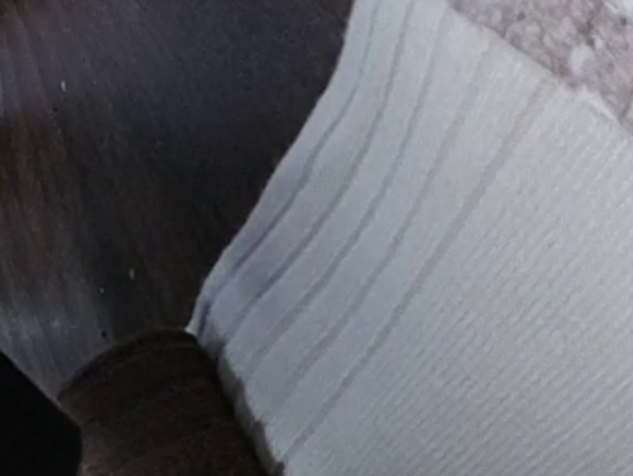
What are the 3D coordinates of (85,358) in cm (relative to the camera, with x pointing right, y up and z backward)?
(-6.0, -3.1, -15.4)

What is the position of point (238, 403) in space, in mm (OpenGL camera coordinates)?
(-12, -25, -93)

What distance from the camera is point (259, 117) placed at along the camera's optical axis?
0.323 ft

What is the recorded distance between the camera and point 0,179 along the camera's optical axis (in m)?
0.216

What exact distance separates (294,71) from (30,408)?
0.060 metres

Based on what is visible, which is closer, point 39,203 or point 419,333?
point 419,333

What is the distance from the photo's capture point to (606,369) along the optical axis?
5.3cm

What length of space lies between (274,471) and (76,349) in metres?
0.092

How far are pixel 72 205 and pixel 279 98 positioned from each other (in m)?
0.087

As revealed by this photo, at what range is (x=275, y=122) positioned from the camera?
9.5cm

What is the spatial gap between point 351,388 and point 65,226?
114mm

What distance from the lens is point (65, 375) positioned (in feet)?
0.544

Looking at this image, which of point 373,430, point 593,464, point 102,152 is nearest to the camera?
point 593,464

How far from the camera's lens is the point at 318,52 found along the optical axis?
3.47 inches

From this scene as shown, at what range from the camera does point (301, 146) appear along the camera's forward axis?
0.090m

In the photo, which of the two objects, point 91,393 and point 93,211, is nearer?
point 91,393

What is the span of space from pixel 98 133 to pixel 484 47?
110mm

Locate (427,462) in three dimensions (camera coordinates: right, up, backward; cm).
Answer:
(1.3, -2.5, -6.8)

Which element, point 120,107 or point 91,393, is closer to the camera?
point 91,393

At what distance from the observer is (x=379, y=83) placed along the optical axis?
0.077 meters

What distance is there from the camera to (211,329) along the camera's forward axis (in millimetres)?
99

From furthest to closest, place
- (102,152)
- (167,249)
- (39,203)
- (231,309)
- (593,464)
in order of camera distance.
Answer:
(39,203) → (102,152) → (167,249) → (231,309) → (593,464)

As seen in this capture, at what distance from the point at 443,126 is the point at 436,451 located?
36 mm
